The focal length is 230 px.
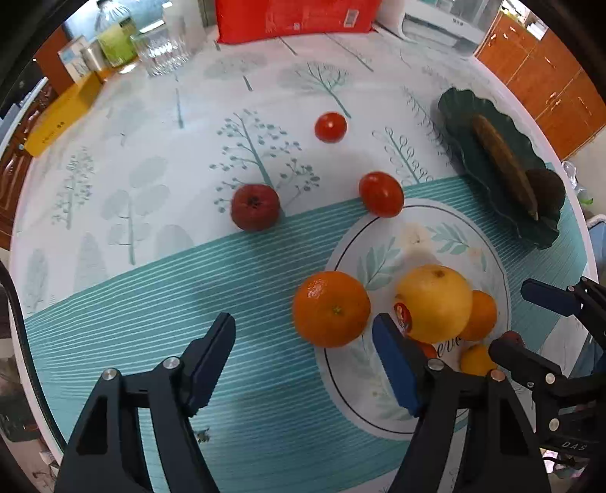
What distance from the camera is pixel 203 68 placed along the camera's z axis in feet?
0.715

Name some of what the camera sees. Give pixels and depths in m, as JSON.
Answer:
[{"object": "dark red fruit", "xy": [255, 208], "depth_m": 0.141}, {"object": "orange", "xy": [331, 309], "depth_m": 0.120}]

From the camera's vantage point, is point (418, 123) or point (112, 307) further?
point (418, 123)

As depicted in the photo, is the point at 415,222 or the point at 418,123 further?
the point at 418,123

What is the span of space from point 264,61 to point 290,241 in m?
0.255

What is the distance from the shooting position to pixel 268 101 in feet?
0.654

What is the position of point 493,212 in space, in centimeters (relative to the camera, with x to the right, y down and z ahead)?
(20.8, -4.8, 18.5)

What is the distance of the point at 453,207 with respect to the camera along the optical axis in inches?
7.14

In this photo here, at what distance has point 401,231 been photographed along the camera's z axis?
0.171 metres

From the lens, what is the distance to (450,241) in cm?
17.2

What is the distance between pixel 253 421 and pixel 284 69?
1.169 feet

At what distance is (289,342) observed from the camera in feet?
0.484

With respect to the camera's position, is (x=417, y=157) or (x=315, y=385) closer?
(x=315, y=385)

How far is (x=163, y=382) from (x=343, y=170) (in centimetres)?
18.5

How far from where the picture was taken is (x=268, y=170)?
17.8cm

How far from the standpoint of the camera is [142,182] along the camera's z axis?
170 millimetres

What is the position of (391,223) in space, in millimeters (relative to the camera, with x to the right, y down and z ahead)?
(70, -26, 172)

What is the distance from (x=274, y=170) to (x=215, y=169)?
50 millimetres
